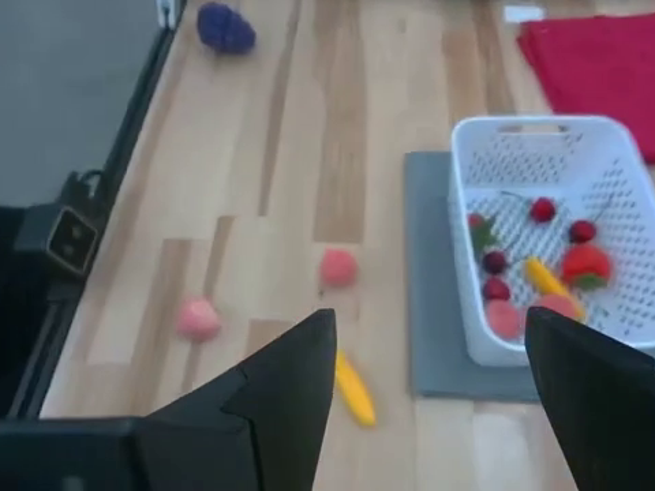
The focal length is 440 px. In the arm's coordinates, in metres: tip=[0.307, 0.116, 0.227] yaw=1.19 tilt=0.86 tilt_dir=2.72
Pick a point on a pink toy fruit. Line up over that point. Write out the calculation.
Pink toy fruit: pixel (199, 325)
Spot straight below the gripper: (385, 433)
Gap right in the image ~ -0.143 m
Gap up in the image ~ 0.072 m
Image right, in the arm's axes = (cos(yaw), sin(yaw)) = (cos(1.19), sin(1.19)) = (0.372, 0.928)
Image up, in the arm's axes = (-sin(yaw), cos(yaw)) = (-0.928, 0.372)
Move = gap right * image right + gap up * image up = -0.143 * (0.372, 0.928) + 0.072 * (-0.928, 0.372) = (-0.120, -0.106) m
Target = tip + move = (0.307, 0.116) + (-0.120, -0.106) = (0.187, 0.010) m
Distance to move = sqrt((-0.120)**2 + (-0.106)**2) = 0.160 m
Lined up before the move (within 0.02 m)? 0.160 >= 0.02, so no
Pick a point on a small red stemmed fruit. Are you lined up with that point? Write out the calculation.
Small red stemmed fruit: pixel (581, 232)
Spot straight below the gripper: (385, 433)
Gap right in the image ~ 0.171 m
Gap up in the image ~ 0.165 m
Image right, in the arm's axes = (cos(yaw), sin(yaw)) = (cos(1.19), sin(1.19)) = (0.372, 0.928)
Image up, in the arm's axes = (-sin(yaw), cos(yaw)) = (-0.928, 0.372)
Move = gap right * image right + gap up * image up = 0.171 * (0.372, 0.928) + 0.165 * (-0.928, 0.372) = (-0.090, 0.220) m
Target = tip + move = (0.307, 0.116) + (-0.090, 0.220) = (0.217, 0.336) m
Distance to move = sqrt((-0.090)**2 + 0.220**2) = 0.238 m
Lined up (within 0.02 m)? 0.238 >= 0.02, so no
